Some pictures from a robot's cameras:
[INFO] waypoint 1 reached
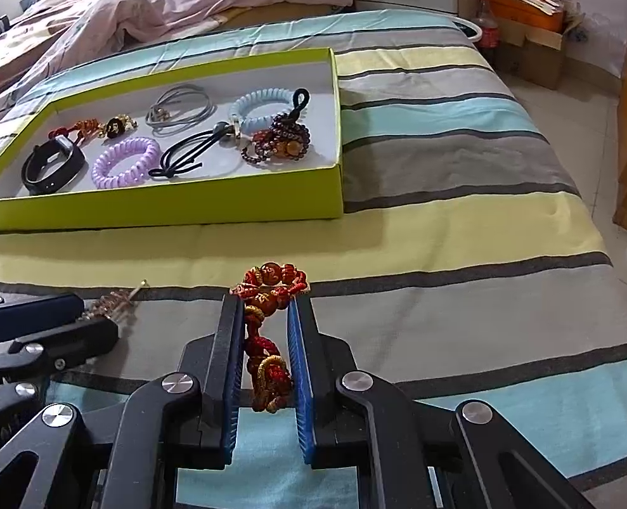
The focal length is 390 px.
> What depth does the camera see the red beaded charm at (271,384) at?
11.0 cm
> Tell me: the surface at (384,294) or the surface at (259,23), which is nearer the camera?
the surface at (384,294)
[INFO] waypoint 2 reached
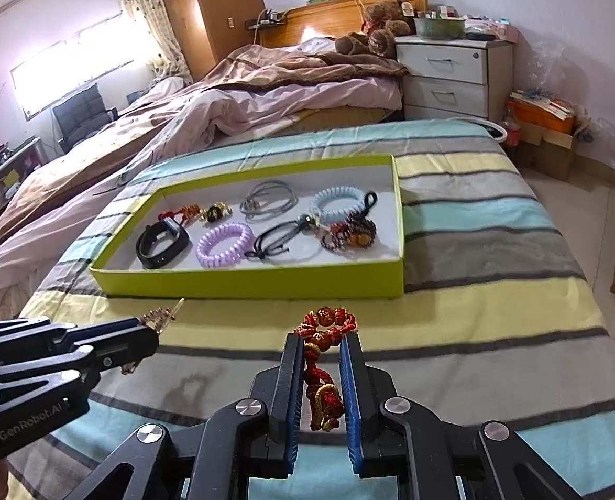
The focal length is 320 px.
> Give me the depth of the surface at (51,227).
60.5 cm
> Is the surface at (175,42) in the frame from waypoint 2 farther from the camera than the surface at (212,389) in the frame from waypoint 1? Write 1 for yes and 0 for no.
1
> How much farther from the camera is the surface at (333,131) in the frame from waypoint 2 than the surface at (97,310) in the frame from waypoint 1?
27.4 cm
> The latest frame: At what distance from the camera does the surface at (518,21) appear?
93.6 cm
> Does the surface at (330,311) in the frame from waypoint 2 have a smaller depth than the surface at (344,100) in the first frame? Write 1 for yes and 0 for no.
1
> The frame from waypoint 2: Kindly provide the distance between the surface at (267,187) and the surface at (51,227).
64.7 cm
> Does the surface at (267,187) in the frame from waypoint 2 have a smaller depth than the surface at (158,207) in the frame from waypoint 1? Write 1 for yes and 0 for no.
0
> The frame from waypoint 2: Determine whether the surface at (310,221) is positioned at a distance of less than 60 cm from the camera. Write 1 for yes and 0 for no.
1
